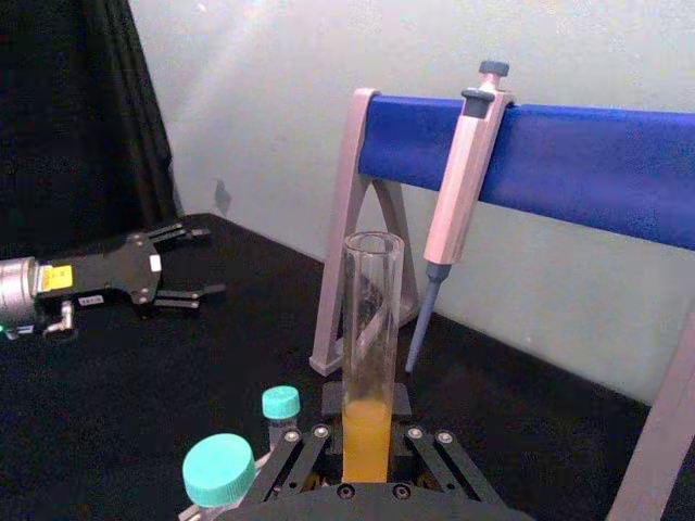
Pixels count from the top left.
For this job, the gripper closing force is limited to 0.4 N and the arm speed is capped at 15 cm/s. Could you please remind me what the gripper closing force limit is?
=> The gripper closing force is limited to 0.4 N.
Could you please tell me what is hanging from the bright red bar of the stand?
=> The bar is actually blue, and a pipette is hanging from it.
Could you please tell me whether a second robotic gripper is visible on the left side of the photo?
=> Yes, there is one.
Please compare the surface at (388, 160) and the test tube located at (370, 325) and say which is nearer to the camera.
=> test tube located at (370, 325)
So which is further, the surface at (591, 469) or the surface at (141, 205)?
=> surface at (141, 205)
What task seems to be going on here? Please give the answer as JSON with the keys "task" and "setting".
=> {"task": "holding a clear tube of liquid with a gripper, apparently for lab liquid handling", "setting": "lab-style bench with a black surface"}
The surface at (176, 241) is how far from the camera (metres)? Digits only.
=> 0.424
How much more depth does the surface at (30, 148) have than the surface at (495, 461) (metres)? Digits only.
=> 0.461
